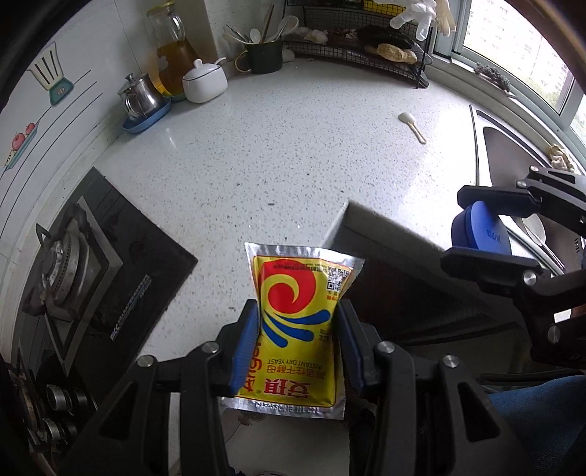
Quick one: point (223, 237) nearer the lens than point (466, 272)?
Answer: No.
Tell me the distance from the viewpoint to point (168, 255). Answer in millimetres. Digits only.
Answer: 214
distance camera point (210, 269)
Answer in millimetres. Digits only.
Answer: 211
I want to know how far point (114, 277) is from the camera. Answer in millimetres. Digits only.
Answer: 202
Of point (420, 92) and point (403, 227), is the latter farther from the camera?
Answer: No.
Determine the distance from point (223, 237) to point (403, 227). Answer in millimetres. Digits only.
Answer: 192
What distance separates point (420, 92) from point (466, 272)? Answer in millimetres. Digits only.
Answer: 516
